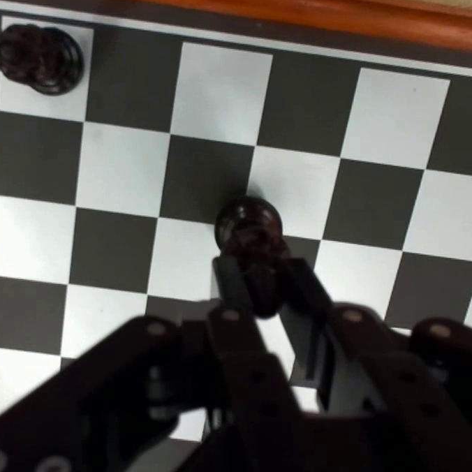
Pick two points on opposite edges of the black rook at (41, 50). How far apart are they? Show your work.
Physical size ≈ 2.2 cm
Endpoints: (35, 90), (45, 27)
Size in pixels = √((45 − 35)² + (90 − 27)²) = 64 px
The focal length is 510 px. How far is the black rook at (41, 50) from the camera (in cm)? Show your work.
Distance = focal length × physical size / size in pixels = 510 × 2.2 / 64 = 17.5 cm
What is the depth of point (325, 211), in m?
0.243
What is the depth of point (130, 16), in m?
0.222
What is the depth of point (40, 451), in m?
0.083
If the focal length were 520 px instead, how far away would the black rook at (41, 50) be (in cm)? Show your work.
Distance = focal length × physical size / size in pixels = 520 × 2.2 / 64 = 17.9 cm
